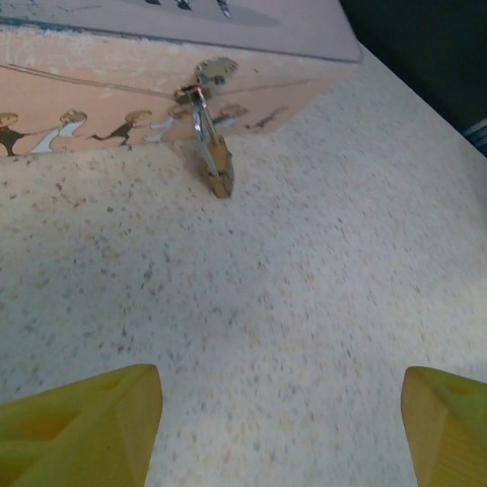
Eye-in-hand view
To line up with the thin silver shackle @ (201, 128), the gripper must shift left.
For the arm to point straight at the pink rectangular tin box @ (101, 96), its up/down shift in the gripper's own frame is 5.3 centimeters up.
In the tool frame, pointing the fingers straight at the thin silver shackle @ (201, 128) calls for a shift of 4.1 centimeters to the left and 3.3 centimeters up.
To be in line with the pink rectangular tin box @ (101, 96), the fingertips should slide 7.6 centimeters to the left.
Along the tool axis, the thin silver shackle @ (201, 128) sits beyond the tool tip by 13.8 centimeters.
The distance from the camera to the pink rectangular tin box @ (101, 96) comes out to 16.4 centimeters.
